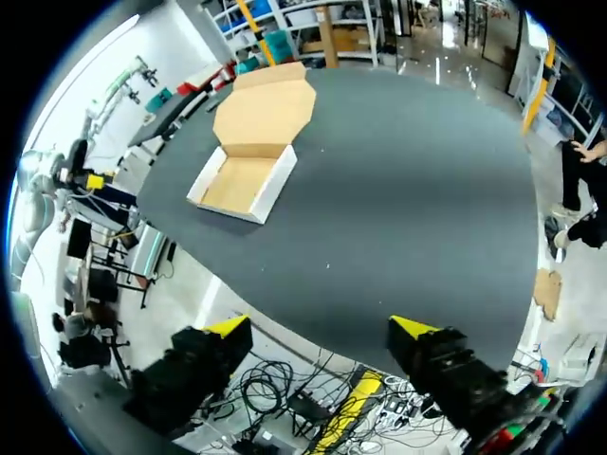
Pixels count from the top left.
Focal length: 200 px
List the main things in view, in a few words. Open cardboard box, dark table, two grippers, cables, robot arms, shelves
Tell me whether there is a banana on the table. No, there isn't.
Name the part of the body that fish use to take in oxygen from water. Most fish use their gills to take in oxygen from water.
From where the camera sits, does the surface at x=165, y=328 lie nearer than the box @ x=242, y=180? Write 1 for yes and 0 for no. 0
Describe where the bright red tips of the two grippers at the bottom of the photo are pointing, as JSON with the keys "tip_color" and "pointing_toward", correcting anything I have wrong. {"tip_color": "yellow, not red", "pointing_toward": "the table"}
Check which of the surface at x=239, y=134 and the surface at x=382, y=354 is farther from the camera. The surface at x=239, y=134.
Which sits further from the lens, the surface at x=401, y=255 or the surface at x=251, y=84? The surface at x=251, y=84.
